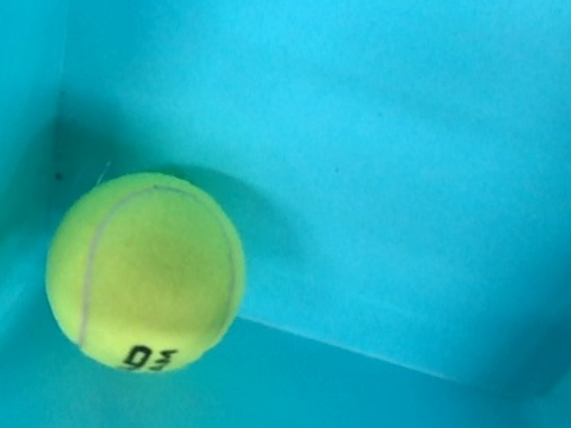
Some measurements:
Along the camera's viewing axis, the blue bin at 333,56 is 19.3 cm out.
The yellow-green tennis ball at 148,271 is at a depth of 18.4 cm.
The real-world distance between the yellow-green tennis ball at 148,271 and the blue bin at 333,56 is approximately 8.6 cm.
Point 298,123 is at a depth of 20.6 cm.
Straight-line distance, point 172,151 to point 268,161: 3.4 cm.
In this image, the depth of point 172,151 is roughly 21.5 cm.
